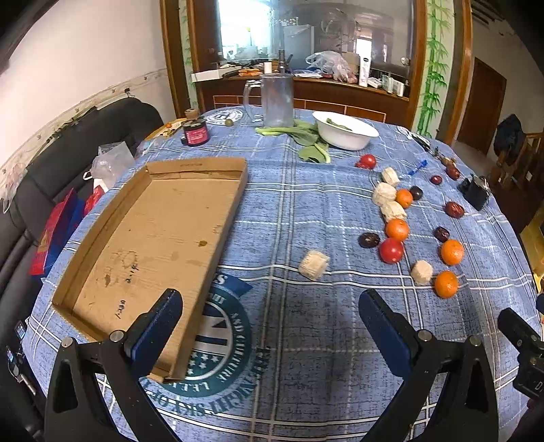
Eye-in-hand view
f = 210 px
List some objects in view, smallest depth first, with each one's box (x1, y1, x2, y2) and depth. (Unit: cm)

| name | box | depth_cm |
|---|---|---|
| beige cube | [298, 250, 330, 281] | 20.1 |
| red tomato | [379, 238, 404, 264] | 20.8 |
| orange fruit | [385, 218, 410, 242] | 23.1 |
| cardboard box | [52, 157, 247, 382] | 26.6 |
| orange fruit | [396, 189, 413, 209] | 27.6 |
| red tomato | [357, 154, 377, 170] | 35.1 |
| white bowl | [313, 111, 379, 151] | 37.2 |
| clear plastic pitcher | [243, 73, 294, 128] | 39.9 |
| green leafy vegetable | [255, 119, 331, 164] | 42.3 |
| clear plastic bag | [90, 141, 135, 189] | 59.9 |
| clear plastic bag | [306, 51, 357, 83] | 74.1 |
| clear plastic bag | [135, 136, 167, 159] | 88.0 |

